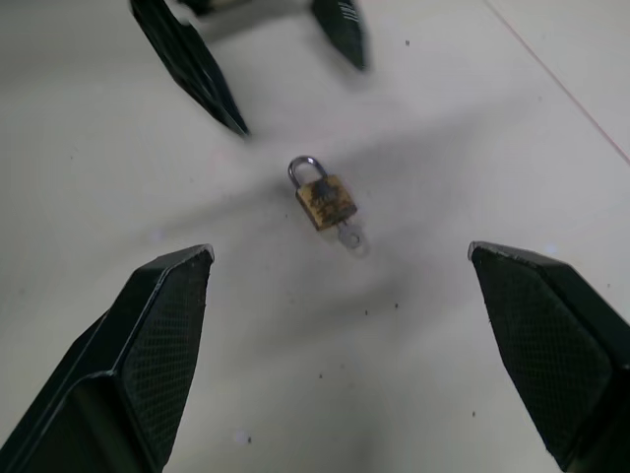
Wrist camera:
- Which is nearest the camera out of the point at 333,292 and the point at 587,348?
- The point at 587,348, it seems.
- Depth estimate for the point at 319,190, please. In inches, please.
- Close to 7.9 inches.
- How far is the point at 164,414 located from the point at 333,292 in inches?
- Best guess: 4.7 inches.
- Please report the distance between the lens and the point at 330,164. In inches, please.
- Somewhere near 8.5 inches.
- Depth to the point at 164,414, please. In inches, please.
- The camera is 2.7 inches from the point at 164,414.
